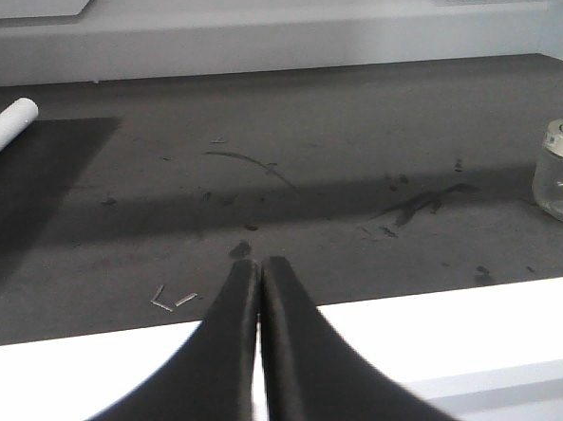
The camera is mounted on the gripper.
- Along the approach direction, how far is the lid at (557, 137) past the fingertips?
- It's 294 mm.
- lateral delta fingertips to the lid at (557, 137)
- About 267 mm right, I think.
